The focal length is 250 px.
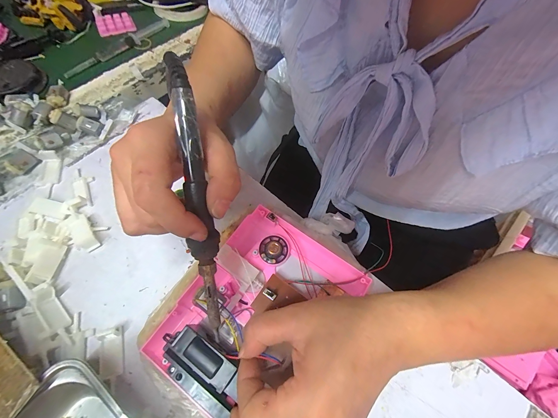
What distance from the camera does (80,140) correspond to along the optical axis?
1.103ft

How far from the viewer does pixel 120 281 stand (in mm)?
264

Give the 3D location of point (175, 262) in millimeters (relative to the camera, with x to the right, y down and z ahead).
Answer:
(-112, 58, 275)

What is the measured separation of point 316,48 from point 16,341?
1.194ft

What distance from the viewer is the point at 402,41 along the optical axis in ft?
0.568

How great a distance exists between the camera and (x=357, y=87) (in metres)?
0.199

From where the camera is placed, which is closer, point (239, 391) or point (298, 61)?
point (239, 391)

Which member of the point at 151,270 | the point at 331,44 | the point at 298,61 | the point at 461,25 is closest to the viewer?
the point at 461,25

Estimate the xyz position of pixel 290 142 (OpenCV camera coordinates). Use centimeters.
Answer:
(1.9, -10.7, 41.0)

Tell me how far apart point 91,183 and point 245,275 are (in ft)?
0.770

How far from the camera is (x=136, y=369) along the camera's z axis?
9.06 inches

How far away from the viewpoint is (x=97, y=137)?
1.093ft

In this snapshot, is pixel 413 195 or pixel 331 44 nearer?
pixel 331 44

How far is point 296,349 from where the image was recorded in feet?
0.540

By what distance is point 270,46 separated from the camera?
0.957ft

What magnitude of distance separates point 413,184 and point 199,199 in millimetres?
191

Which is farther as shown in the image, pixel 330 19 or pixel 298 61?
pixel 298 61

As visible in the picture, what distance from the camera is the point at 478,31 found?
0.495 ft

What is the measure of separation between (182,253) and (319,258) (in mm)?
150

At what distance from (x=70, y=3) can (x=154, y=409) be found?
0.601 metres

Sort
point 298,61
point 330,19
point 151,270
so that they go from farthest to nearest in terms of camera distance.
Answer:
point 151,270 → point 298,61 → point 330,19

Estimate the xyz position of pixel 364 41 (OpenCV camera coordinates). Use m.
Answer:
(0.064, -0.126, 0.189)

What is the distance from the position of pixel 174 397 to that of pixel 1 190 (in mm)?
308
